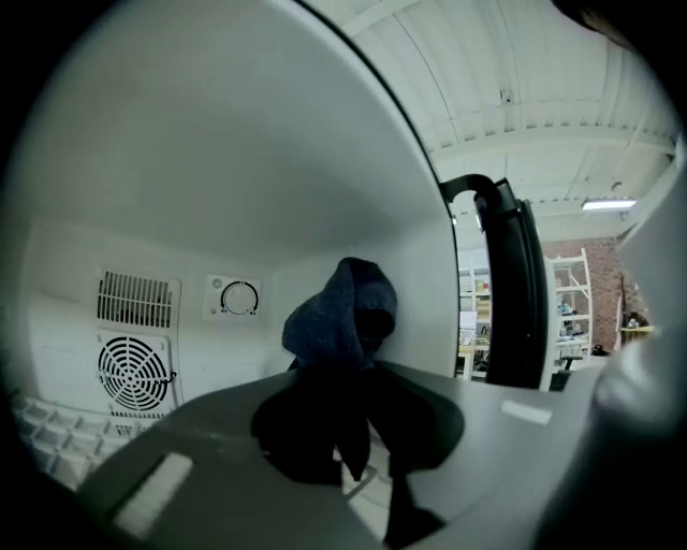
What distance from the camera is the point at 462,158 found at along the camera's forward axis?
4.293 ft

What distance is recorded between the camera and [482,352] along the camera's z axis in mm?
2012

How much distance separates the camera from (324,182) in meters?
0.063

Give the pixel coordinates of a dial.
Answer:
(238, 299)

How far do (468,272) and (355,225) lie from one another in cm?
303.6

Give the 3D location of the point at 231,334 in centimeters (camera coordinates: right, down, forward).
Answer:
(-13.9, 6.6, 16.1)

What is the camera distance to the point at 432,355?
85mm

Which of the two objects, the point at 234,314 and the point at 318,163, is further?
the point at 234,314

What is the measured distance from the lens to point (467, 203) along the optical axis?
2.208 metres

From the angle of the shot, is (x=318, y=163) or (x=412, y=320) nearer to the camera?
(x=318, y=163)

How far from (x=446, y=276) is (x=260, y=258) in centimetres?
18.0

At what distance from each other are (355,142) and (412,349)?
4.24 inches

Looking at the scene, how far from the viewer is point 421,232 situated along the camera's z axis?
0.094 metres

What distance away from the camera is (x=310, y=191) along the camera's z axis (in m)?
0.069

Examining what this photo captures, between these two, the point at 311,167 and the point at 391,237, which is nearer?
the point at 311,167

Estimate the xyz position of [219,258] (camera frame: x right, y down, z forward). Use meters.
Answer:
(-0.147, -0.024, 0.155)

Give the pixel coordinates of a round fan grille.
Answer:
(133, 370)

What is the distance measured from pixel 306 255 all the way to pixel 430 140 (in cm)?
212.8

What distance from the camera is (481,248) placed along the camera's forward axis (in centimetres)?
272.2
